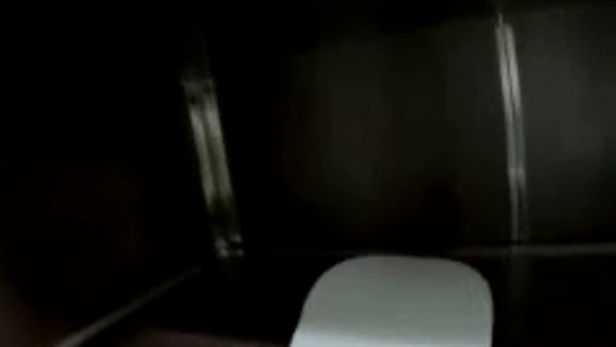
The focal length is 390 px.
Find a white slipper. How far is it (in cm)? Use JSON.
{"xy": [384, 322], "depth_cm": 20.9}
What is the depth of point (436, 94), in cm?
36.8
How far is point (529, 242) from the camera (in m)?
0.36
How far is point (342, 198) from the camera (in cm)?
43.6
